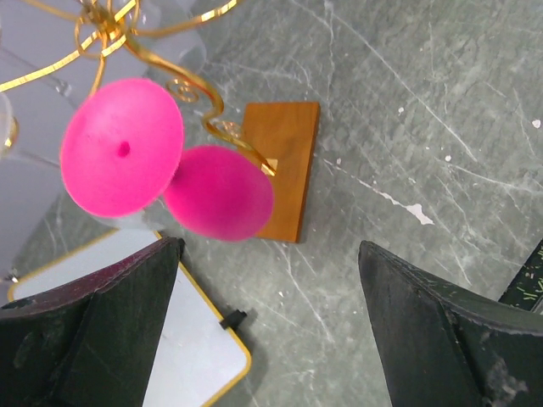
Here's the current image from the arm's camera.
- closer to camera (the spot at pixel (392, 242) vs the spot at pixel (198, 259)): spot at pixel (392, 242)
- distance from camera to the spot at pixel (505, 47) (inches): 17
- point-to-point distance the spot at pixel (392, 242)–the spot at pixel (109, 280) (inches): 15
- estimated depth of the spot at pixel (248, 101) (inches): 22
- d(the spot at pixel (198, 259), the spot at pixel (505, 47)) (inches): 21
